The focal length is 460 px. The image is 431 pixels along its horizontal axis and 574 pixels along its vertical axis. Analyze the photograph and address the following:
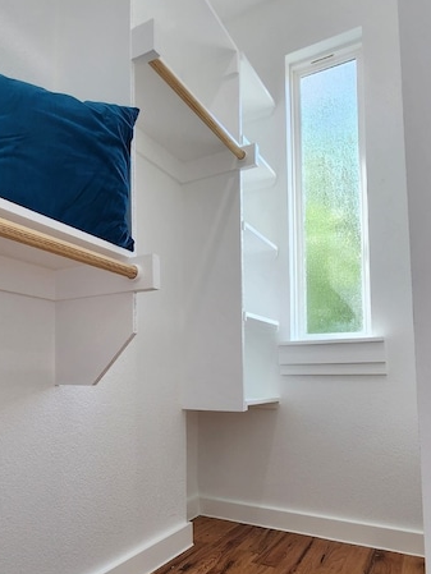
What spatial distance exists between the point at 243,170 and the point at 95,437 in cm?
110

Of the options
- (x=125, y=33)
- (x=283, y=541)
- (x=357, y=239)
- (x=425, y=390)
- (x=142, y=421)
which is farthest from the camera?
(x=357, y=239)

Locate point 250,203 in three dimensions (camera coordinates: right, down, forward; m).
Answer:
(0.13, -0.35, 2.14)

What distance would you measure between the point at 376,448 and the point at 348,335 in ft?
1.41

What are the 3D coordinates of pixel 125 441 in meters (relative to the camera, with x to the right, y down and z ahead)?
(-0.27, 0.46, 1.29)

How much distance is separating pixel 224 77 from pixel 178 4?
0.29 m

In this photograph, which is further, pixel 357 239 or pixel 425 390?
pixel 357 239

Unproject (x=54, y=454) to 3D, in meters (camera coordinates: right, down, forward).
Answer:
(-0.39, 0.41, 1.03)

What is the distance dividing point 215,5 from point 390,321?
62.2 inches

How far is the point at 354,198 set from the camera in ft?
6.53

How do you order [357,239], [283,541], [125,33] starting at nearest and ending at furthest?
[125,33] < [283,541] < [357,239]

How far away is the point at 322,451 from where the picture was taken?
180 cm

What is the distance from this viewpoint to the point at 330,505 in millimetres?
1745

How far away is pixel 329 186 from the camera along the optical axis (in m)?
2.06

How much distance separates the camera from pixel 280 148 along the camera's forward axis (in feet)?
6.93

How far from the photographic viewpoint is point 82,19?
1.20 metres

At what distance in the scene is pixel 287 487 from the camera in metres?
1.82

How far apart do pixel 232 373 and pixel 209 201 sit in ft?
2.04

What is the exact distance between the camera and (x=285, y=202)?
81.3 inches

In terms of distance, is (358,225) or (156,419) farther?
(358,225)

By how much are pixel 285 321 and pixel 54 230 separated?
4.30 ft

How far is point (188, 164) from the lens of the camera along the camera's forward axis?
1729mm

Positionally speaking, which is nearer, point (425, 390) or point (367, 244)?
point (425, 390)
